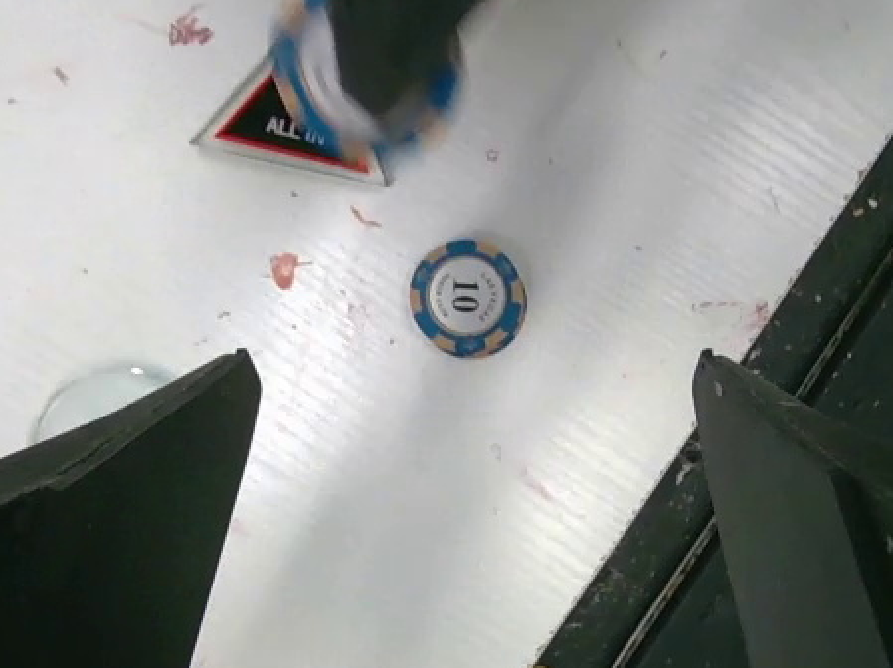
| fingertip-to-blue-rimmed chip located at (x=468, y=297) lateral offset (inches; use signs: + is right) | -0.3 |
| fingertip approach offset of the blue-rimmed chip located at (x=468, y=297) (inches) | 3.6 |
